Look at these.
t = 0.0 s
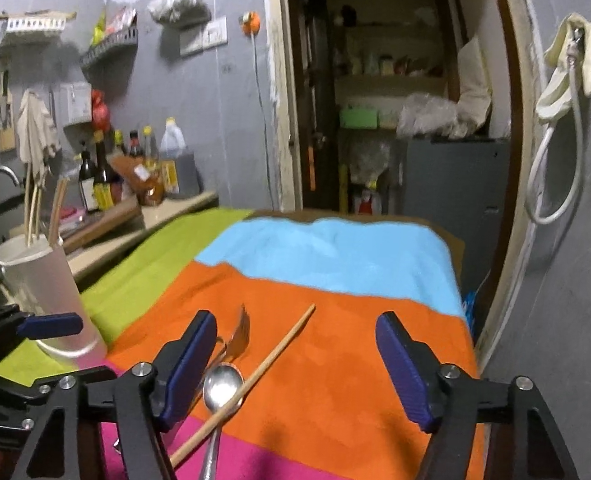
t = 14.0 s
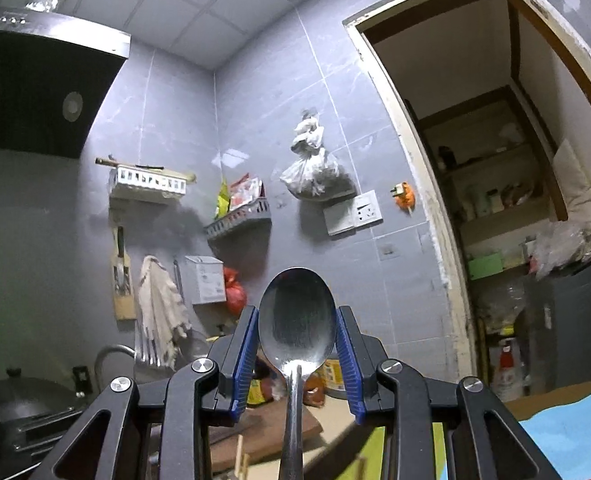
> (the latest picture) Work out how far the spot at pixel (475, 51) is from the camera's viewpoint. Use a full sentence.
The estimated depth of the spot at pixel (475, 51) from the camera is 124.5 centimetres.
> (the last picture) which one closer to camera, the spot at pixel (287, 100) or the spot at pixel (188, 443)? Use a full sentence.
For the spot at pixel (287, 100) versus the spot at pixel (188, 443), closer to the camera is the spot at pixel (188, 443).
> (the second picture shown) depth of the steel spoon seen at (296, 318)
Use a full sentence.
The distance between the lens and the steel spoon seen at (296, 318) is 11.8 centimetres.
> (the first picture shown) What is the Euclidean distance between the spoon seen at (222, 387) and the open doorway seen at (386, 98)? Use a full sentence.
In the real scene, the spoon seen at (222, 387) and the open doorway seen at (386, 98) are separated by 198.3 centimetres, point to point.
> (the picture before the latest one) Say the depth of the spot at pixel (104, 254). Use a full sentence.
Seen from the camera, the spot at pixel (104, 254) lies at a depth of 46.0 centimetres.
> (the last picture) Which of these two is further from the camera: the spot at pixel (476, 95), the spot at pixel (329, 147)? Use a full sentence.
Measured from the camera, the farther of the spot at pixel (476, 95) and the spot at pixel (329, 147) is the spot at pixel (476, 95).
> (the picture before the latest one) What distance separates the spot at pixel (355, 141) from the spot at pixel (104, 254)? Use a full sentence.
The Euclidean distance from the spot at pixel (355, 141) to the spot at pixel (104, 254) measures 175.4 centimetres.
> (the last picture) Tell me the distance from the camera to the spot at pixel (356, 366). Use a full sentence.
The distance between the lens and the spot at pixel (356, 366) is 8.2 centimetres.
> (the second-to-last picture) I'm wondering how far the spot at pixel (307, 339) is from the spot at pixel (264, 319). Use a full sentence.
The spot at pixel (307, 339) lies at a distance from the spot at pixel (264, 319) of about 5.3 centimetres.
